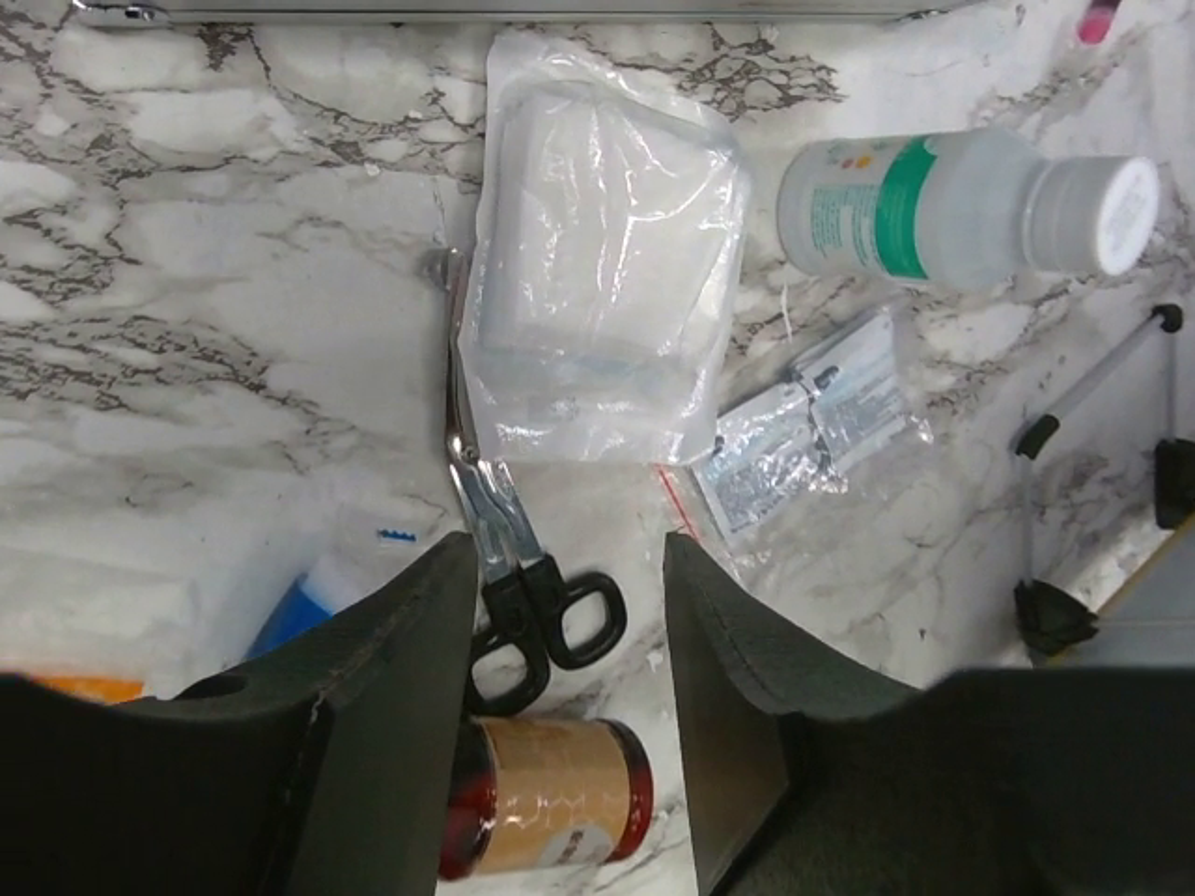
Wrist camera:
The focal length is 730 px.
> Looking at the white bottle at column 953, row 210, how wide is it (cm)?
4.4
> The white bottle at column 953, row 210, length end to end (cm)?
10.6
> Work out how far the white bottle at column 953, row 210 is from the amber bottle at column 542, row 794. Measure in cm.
19.9
